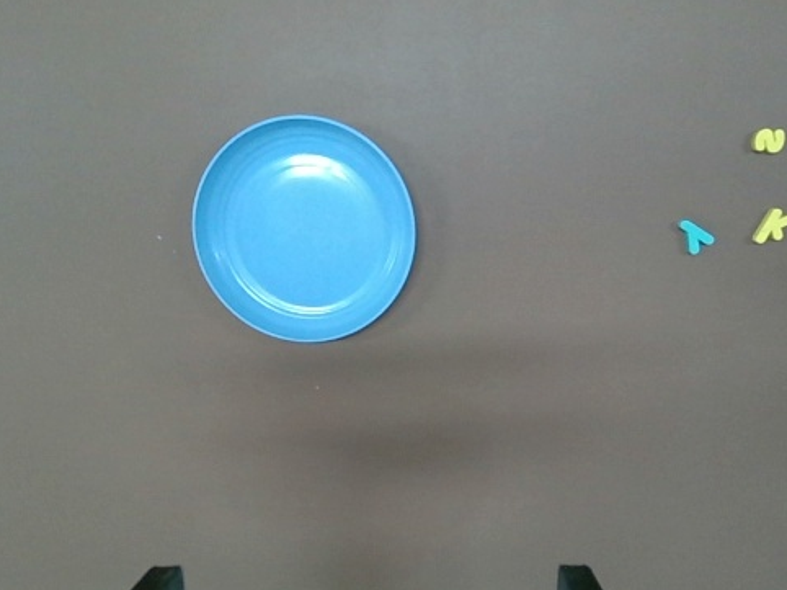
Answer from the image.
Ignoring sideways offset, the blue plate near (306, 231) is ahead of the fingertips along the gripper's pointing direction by 16 in.
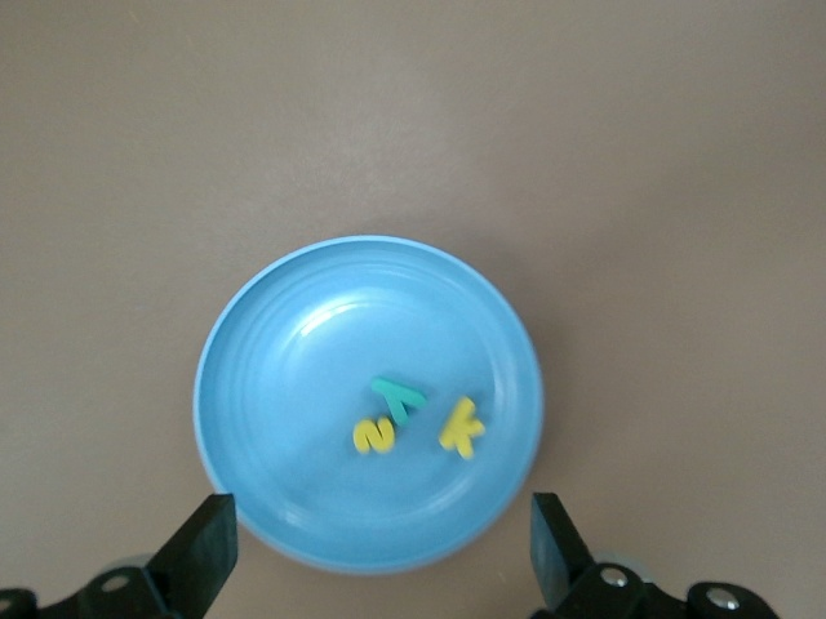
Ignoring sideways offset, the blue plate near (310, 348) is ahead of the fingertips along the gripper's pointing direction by 5 in.
